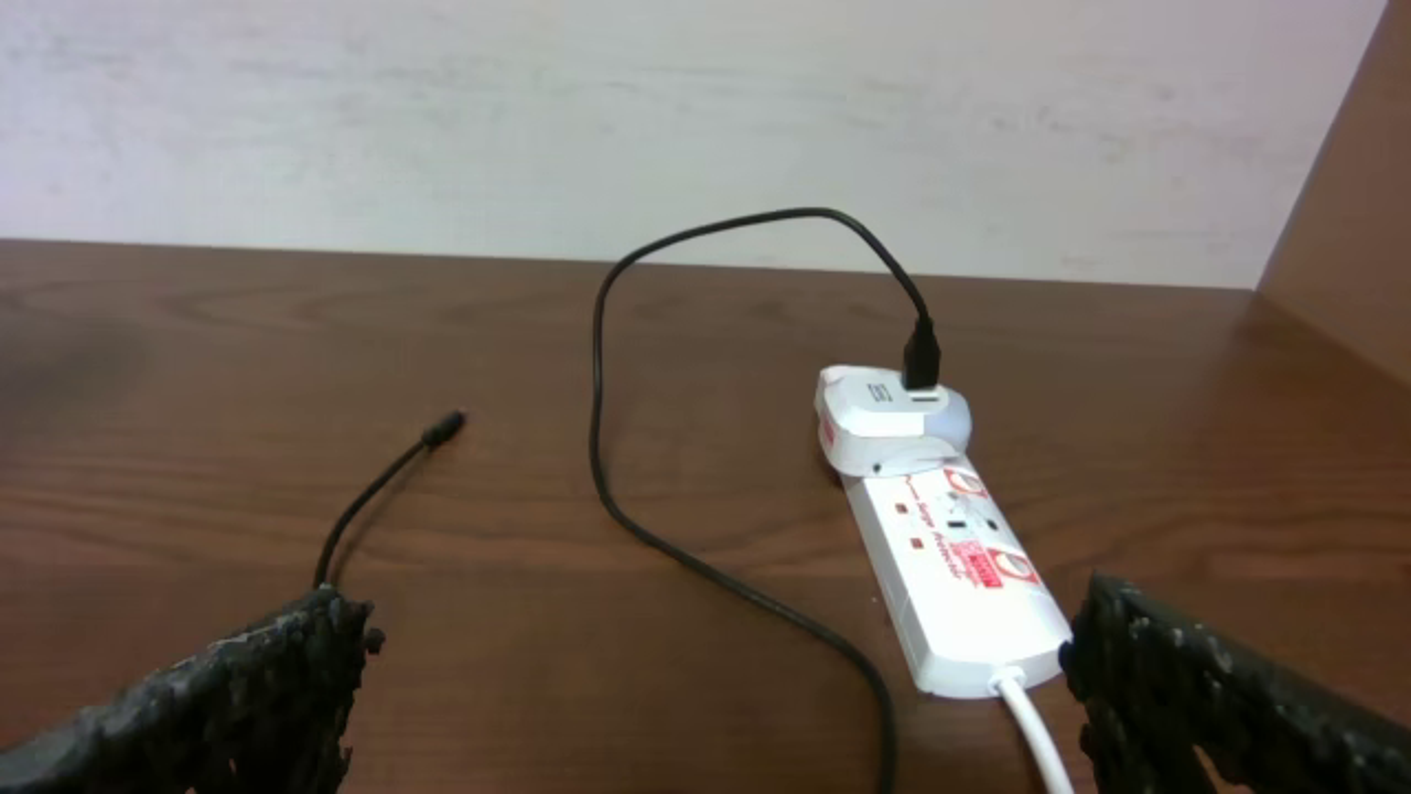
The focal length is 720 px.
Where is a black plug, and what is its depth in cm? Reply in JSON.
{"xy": [922, 351], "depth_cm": 33.9}
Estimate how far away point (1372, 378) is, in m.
0.512
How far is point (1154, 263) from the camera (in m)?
0.627
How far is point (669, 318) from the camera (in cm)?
52.5
